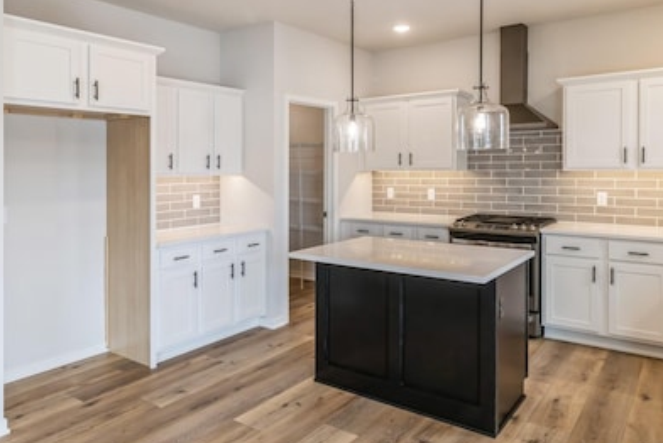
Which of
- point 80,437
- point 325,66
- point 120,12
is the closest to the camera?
point 80,437

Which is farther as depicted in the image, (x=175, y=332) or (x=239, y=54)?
(x=239, y=54)

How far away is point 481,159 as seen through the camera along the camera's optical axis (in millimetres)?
5136

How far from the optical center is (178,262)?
12.9 ft

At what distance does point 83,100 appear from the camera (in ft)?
10.5

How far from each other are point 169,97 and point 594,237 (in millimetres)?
3465

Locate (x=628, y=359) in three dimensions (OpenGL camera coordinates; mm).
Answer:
(2197, -1007, -3989)

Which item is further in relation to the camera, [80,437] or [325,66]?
[325,66]

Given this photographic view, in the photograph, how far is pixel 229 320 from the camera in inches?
173

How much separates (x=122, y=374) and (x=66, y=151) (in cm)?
164

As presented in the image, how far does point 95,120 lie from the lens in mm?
3910

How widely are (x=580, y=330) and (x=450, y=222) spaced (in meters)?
1.40

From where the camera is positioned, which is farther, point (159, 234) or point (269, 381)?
point (159, 234)

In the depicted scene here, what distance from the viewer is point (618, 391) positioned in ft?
11.3

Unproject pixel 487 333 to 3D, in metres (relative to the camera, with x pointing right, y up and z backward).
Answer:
(0.83, -0.59, -2.83)

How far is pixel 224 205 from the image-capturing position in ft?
16.4

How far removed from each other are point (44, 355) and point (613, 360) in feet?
13.5

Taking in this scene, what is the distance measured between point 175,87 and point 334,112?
68.6 inches

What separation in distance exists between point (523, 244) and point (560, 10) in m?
1.97

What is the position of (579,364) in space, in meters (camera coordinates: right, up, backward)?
(1.79, -1.02, -3.89)

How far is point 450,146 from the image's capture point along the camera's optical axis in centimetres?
494

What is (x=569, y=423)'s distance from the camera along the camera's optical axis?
3020 millimetres

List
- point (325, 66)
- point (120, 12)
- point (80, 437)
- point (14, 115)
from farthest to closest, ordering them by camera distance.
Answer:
point (325, 66) > point (120, 12) > point (14, 115) > point (80, 437)
